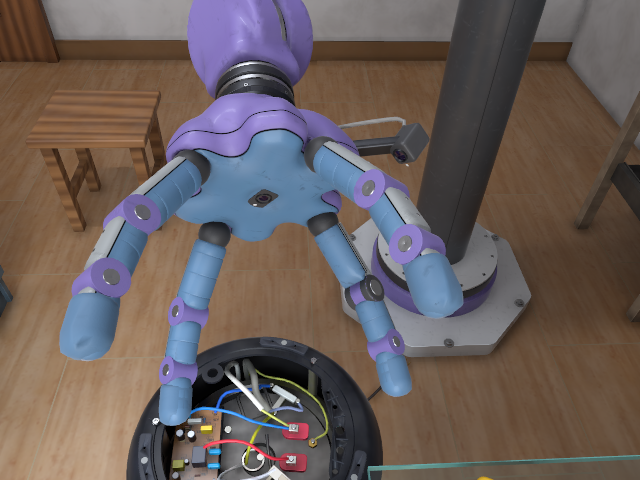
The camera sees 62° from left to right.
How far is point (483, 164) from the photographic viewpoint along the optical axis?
1.137 meters

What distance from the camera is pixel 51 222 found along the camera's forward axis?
5.343ft

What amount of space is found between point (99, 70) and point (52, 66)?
0.213m

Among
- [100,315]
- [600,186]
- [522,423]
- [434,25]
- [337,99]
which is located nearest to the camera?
[100,315]

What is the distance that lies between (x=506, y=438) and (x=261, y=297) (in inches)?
27.27

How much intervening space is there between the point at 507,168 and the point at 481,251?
2.043 feet

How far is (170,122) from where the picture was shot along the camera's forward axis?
2041 mm

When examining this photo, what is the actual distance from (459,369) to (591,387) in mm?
314

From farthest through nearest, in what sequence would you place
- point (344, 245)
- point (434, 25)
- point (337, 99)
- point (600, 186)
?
point (434, 25), point (337, 99), point (600, 186), point (344, 245)

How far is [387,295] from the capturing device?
4.570 feet

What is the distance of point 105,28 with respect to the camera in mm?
2297

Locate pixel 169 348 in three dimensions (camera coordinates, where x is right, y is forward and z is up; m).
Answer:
(-0.106, 0.375, -0.077)

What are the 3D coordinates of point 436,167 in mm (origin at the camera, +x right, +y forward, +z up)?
(258, 1175, 161)

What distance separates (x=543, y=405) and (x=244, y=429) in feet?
2.850

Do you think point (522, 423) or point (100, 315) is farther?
point (522, 423)

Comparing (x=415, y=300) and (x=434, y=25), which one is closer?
(x=415, y=300)

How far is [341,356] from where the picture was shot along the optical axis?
4.324 ft

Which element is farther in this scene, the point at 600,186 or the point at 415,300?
the point at 600,186

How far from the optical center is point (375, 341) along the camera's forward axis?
15.10 inches

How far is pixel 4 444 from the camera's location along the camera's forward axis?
3.732 feet

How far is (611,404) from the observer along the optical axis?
1246 mm

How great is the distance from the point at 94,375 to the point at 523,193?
1.419 meters

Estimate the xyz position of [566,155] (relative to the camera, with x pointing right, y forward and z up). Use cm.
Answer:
(91.1, 196.1, 31.2)
